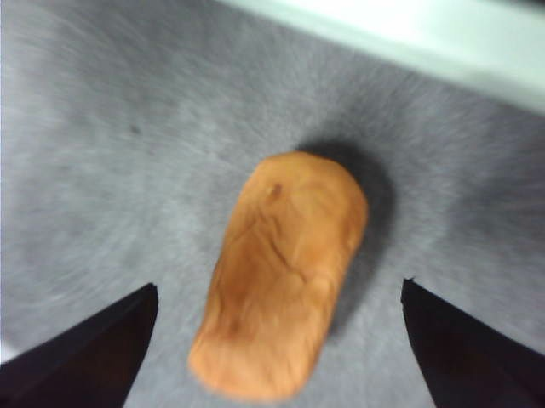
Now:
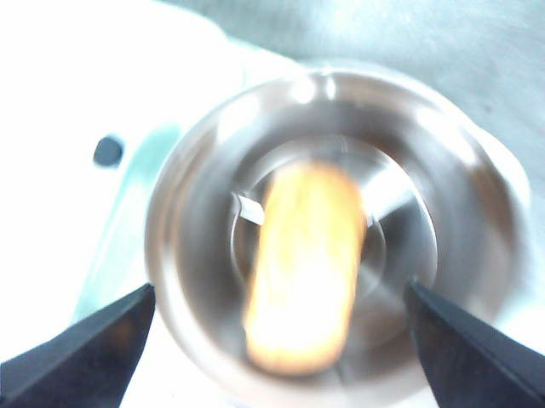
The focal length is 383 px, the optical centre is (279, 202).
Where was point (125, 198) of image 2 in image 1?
out of view
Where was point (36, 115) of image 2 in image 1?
out of view
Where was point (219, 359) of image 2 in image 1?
out of view
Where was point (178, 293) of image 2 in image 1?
out of view
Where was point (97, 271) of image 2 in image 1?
out of view
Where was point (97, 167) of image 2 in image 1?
out of view
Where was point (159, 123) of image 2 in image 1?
out of view
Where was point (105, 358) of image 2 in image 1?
on the gripper
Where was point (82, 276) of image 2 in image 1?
out of view
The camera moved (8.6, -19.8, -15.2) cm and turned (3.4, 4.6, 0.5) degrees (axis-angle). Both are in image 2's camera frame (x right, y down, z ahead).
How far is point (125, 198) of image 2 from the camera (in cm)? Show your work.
Same point in image 1: out of view, so can't triangulate
Estimated depth ≈ 20.2 cm
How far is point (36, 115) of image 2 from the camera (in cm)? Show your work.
Same point in image 1: out of view, so can't triangulate
Estimated depth ≈ 23.1 cm
